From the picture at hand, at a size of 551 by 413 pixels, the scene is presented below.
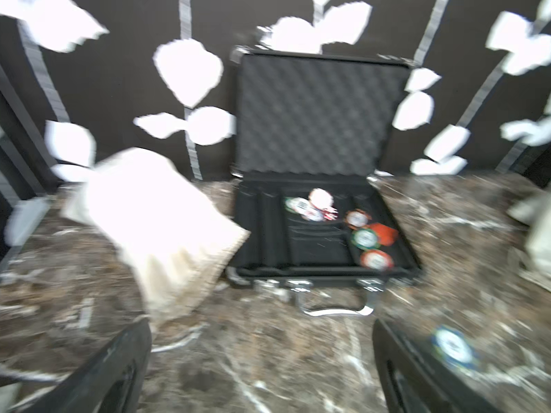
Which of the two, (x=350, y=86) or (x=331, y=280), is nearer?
(x=331, y=280)

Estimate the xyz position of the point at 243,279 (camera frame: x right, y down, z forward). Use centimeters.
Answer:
(-4.5, 9.3, 31.6)

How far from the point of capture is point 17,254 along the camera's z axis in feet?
1.068

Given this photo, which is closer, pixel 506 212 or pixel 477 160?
pixel 506 212

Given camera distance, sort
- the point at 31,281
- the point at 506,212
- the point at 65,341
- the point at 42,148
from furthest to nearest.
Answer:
1. the point at 506,212
2. the point at 42,148
3. the point at 31,281
4. the point at 65,341

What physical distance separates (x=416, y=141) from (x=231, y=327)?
0.561 metres

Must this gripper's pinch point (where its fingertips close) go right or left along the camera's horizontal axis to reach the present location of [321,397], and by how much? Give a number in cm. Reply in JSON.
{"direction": "right", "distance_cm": 5.7}

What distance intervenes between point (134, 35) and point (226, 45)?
13.7 centimetres

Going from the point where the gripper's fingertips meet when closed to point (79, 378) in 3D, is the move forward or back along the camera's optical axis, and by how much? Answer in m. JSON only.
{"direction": "back", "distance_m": 0.032}

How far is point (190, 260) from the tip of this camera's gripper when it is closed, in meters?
0.239

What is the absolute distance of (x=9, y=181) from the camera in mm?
358

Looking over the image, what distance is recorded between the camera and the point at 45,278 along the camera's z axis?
0.309m

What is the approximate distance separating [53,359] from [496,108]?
0.889m

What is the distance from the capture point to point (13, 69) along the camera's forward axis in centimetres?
32.1

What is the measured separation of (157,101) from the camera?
15.55 inches

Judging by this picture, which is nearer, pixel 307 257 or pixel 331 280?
pixel 331 280

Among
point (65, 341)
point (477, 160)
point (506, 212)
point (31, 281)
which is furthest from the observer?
point (477, 160)

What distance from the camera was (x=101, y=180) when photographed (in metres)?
0.327

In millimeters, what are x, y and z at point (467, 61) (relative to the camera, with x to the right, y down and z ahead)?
(368, -263, 466)

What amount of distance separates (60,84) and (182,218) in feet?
0.964

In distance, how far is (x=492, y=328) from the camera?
13.97 inches

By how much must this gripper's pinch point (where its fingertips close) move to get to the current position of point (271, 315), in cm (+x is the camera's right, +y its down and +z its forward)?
(-0.1, 9.2, 22.5)

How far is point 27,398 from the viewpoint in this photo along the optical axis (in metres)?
0.226

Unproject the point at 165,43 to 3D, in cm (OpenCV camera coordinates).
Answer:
(-17.3, -23.9, 34.4)

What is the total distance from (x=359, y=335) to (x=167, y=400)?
0.241m

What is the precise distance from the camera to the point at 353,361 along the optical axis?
29.8 cm

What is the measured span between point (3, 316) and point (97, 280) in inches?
4.05
